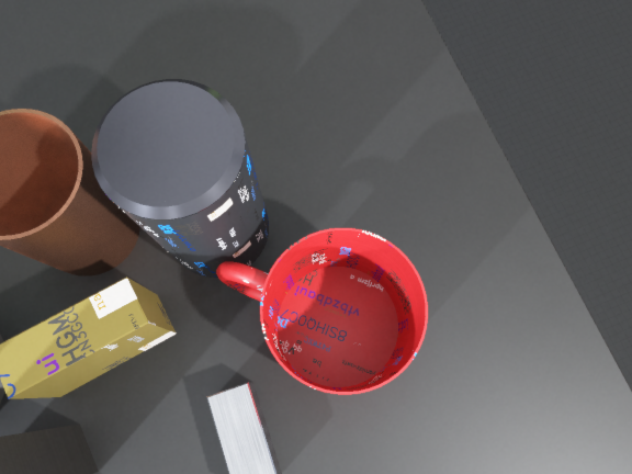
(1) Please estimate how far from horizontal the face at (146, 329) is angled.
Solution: 89°.
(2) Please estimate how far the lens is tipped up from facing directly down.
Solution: 17°.
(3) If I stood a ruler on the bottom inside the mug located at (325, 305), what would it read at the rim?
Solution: 70 mm.
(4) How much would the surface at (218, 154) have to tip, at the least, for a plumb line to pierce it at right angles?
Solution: 0°.
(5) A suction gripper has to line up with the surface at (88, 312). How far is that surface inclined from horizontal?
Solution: 0°.
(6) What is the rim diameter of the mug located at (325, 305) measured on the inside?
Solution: 79 mm.
